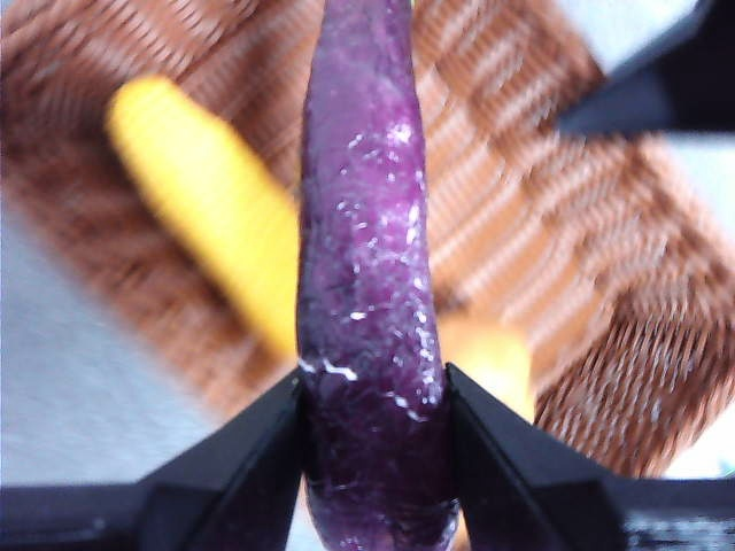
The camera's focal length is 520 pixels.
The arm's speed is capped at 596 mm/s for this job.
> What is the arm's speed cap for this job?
The arm's speed is capped at 596 mm/s.
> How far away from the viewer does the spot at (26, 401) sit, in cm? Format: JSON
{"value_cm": 26.0}
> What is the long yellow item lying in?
A brown woven basket
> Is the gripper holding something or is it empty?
Holding something
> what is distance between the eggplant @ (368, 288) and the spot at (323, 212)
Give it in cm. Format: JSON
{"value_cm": 1.9}
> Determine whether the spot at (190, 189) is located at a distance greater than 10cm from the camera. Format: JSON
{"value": true}
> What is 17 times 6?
102
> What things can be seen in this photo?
A long shiny purple vegetable, a brown woven basket, yellow items and dark gripper parts on a grey surface.
